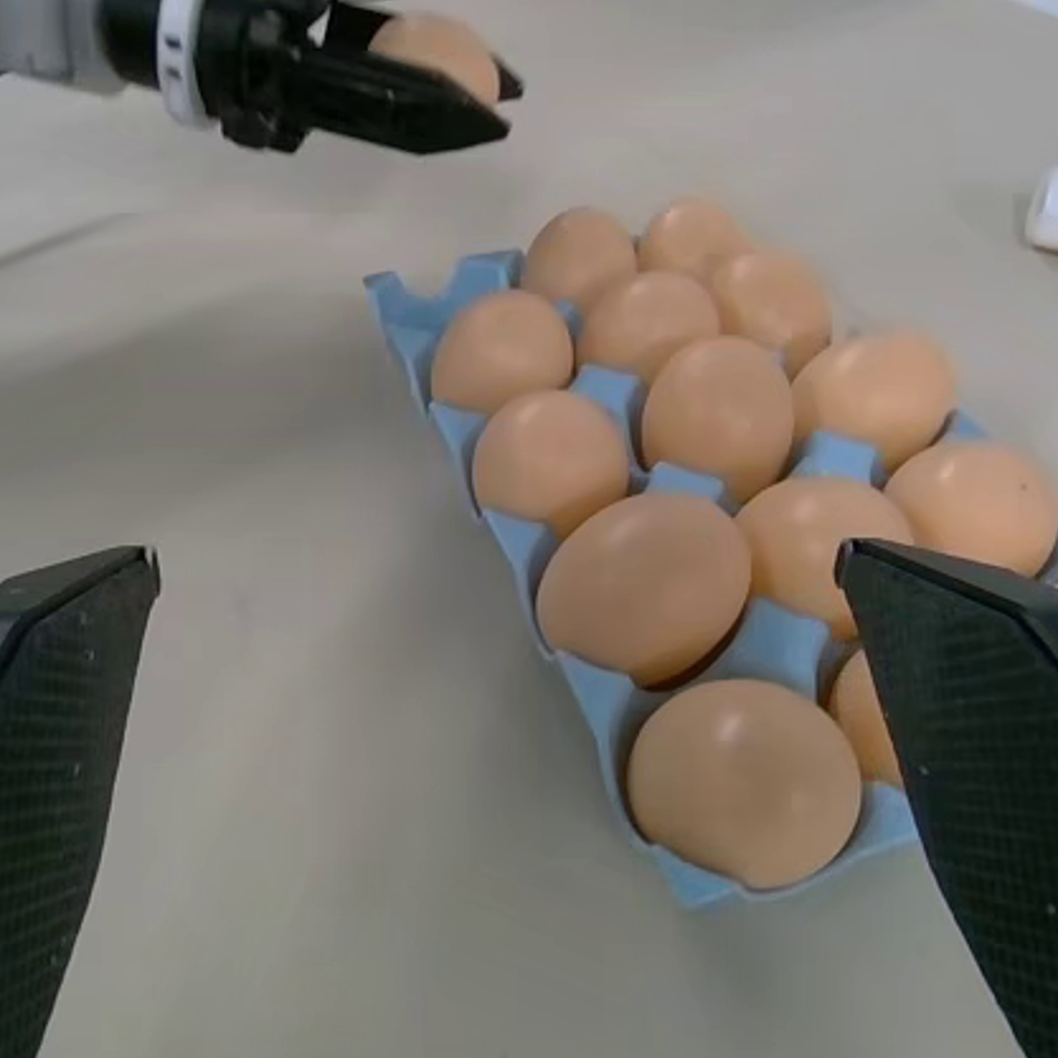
From the image, the width of the smooth tan egg at <739, 775> is estimated at 0.044 m.
